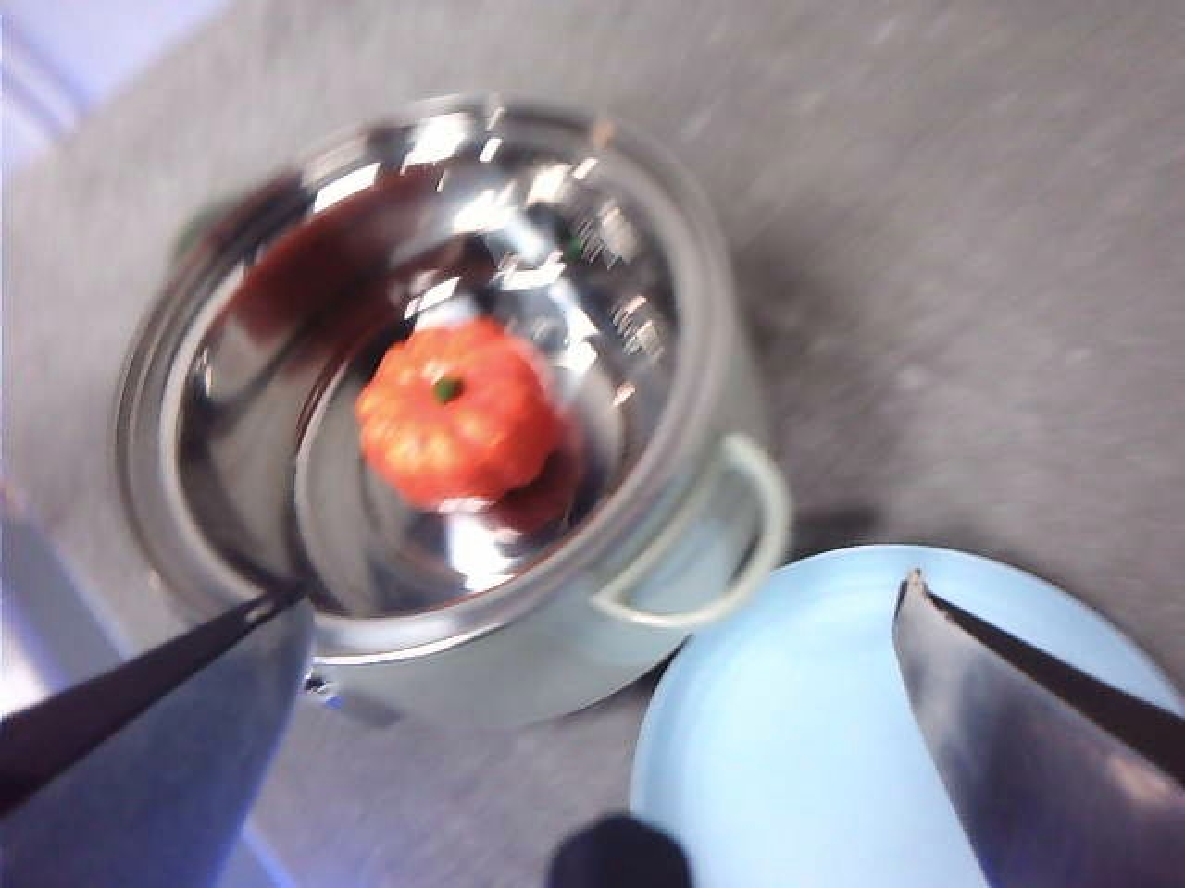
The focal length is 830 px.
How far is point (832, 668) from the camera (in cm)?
34.3
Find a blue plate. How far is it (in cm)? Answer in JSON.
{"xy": [784, 763], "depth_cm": 33.3}
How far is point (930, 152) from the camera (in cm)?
44.8
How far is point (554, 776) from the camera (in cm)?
35.8
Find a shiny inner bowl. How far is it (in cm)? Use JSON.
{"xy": [511, 217], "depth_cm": 37.8}
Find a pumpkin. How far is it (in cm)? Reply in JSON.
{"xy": [458, 424], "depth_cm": 32.3}
